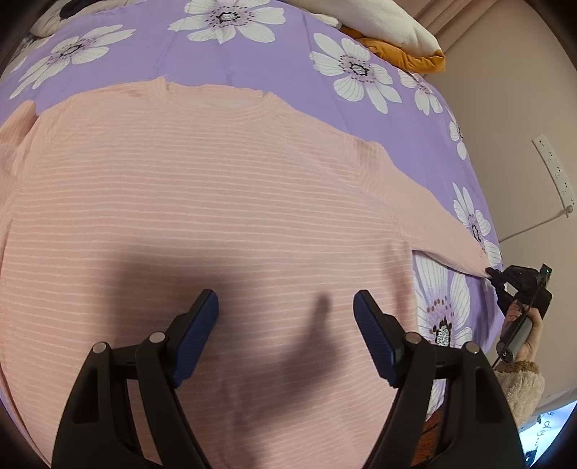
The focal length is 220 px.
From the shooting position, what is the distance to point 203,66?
208mm

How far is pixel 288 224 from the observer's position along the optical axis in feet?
0.53

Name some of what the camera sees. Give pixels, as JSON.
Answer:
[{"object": "white power strip", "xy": [555, 170]}, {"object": "fluffy sleeve", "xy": [519, 382]}]

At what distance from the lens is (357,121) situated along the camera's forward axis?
29.2 centimetres

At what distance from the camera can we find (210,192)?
0.479 ft

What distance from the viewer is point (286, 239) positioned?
156 mm

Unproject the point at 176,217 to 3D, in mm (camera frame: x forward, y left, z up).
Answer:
(129, 72, 12)

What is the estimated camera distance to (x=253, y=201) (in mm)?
157

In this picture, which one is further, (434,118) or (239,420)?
(434,118)

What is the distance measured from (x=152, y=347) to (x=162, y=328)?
0.141 feet

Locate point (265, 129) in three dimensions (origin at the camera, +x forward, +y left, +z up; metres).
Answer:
(0.193, 0.023, 0.101)

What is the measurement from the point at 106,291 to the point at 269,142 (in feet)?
0.57

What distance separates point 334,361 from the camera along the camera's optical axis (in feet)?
0.44

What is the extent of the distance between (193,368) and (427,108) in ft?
2.46

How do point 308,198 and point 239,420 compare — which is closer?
point 239,420

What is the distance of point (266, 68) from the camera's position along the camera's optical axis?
0.26 m

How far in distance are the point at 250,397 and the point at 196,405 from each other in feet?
0.11

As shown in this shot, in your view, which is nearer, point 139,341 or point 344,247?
point 139,341
